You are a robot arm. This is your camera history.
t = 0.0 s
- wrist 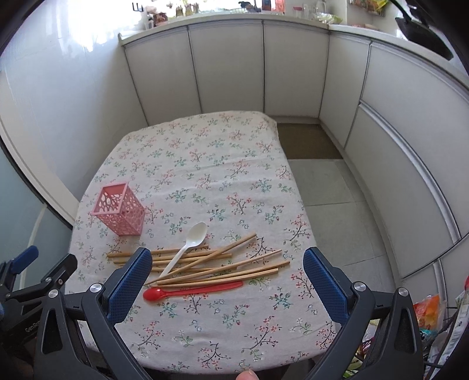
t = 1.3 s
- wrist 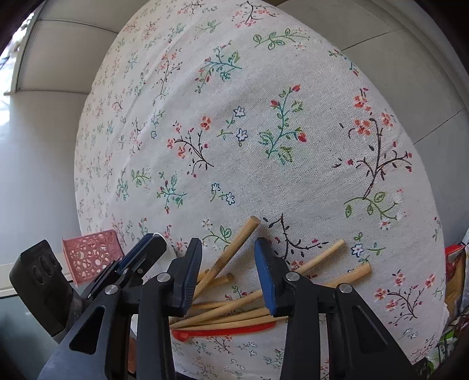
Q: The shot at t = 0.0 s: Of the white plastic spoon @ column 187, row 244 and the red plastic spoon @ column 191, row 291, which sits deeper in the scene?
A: the white plastic spoon
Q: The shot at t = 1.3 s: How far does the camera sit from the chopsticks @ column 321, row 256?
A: roughly 0.101 m
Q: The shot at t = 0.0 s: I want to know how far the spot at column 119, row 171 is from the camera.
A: roughly 0.509 m
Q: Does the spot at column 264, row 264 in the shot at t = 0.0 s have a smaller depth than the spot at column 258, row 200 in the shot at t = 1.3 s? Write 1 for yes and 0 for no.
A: 0
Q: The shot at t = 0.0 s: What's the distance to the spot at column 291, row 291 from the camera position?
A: roughly 0.274 m
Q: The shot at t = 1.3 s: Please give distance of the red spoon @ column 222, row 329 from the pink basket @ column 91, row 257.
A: roughly 0.218 m
